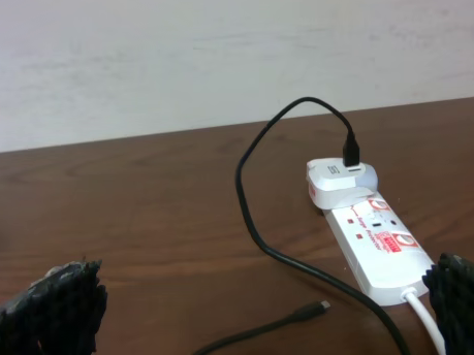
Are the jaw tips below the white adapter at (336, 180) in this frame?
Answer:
Yes.
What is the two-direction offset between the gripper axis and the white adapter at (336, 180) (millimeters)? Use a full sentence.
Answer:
The sideways and vertical offset from the gripper's axis to the white adapter at (336, 180) is 80 millimetres to the right and 82 millimetres down.
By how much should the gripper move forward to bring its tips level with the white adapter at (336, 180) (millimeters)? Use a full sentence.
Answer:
Measured along the approach axis, the fingertips are short of the white adapter at (336, 180) by 235 millimetres.
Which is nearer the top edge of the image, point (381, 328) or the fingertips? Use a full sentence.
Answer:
The fingertips are closer to the top edge than point (381, 328).
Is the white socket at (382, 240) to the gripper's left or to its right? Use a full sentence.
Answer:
In this image, the white socket at (382, 240) sits on the gripper's right.
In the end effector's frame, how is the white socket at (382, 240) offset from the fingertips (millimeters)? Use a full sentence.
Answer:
The hand-frame displacement from the fingertips to the white socket at (382, 240) is 114 millimetres to the right, 115 millimetres down and 178 millimetres forward.
